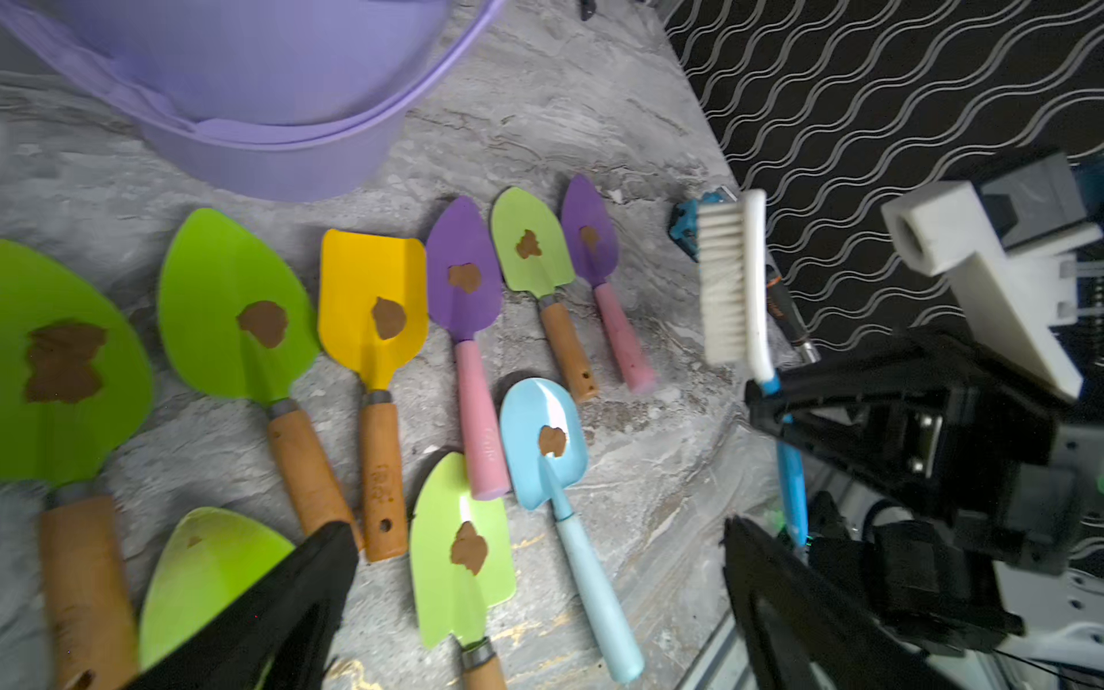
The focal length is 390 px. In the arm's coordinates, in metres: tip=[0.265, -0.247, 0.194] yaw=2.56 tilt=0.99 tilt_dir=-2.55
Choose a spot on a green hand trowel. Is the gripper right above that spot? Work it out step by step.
Green hand trowel: pixel (462, 559)
Where the gripper would land: (405, 523)
Error right in the image ~ 0.044 m
Error up in the image ~ -0.021 m
Image right, in the arm's axes = (cos(yaw), sin(yaw)) = (cos(2.56), sin(2.56)) = (-0.836, 0.549)
Image up, in the arm's axes = (-sin(yaw), cos(yaw)) = (-0.549, -0.836)
Move = error right * image right + error up * image up = 0.044 * (-0.836, 0.549) + (-0.021) * (-0.549, -0.836) = (-0.025, 0.042) m
Goal = tip + move = (0.265, -0.247) + (-0.025, 0.042) = (0.240, -0.205) m
Length of the move = sqrt((-0.025)**2 + 0.042**2) = 0.049 m
Lined up (within 0.02 m)? 0.049 >= 0.02, so no
